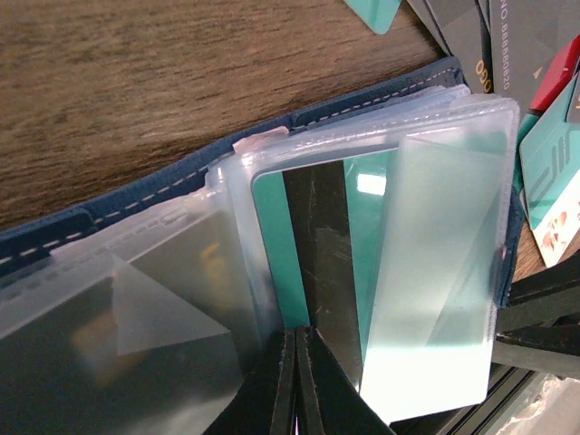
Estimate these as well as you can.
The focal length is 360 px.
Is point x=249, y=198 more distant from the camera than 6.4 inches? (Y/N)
N
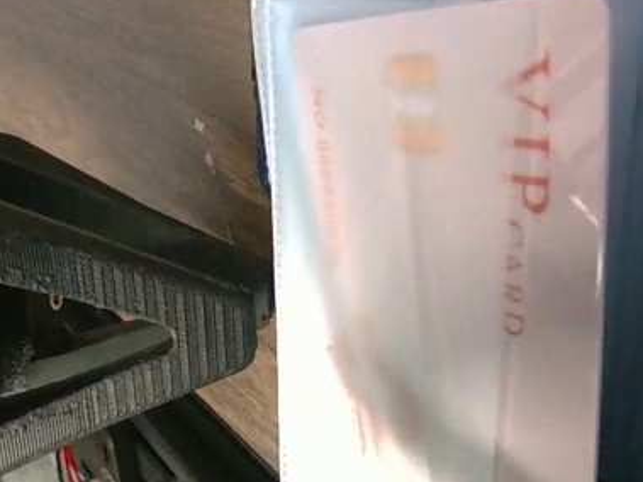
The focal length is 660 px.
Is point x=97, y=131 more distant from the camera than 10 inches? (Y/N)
N
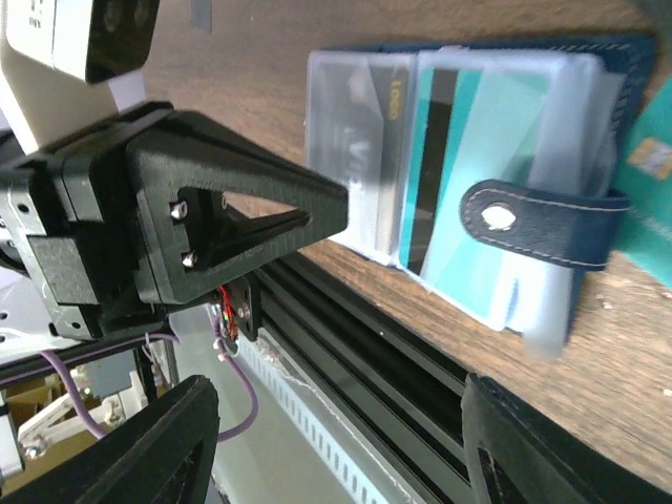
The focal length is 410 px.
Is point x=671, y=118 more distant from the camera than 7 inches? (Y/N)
N
